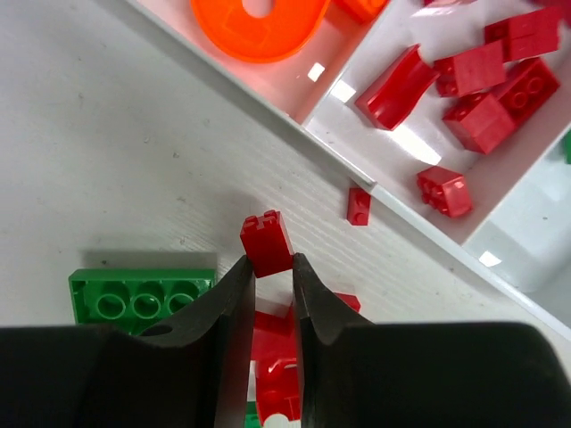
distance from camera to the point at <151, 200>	15.8 centimeters
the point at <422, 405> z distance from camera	2.9 centimeters
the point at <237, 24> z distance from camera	12.6 centimeters
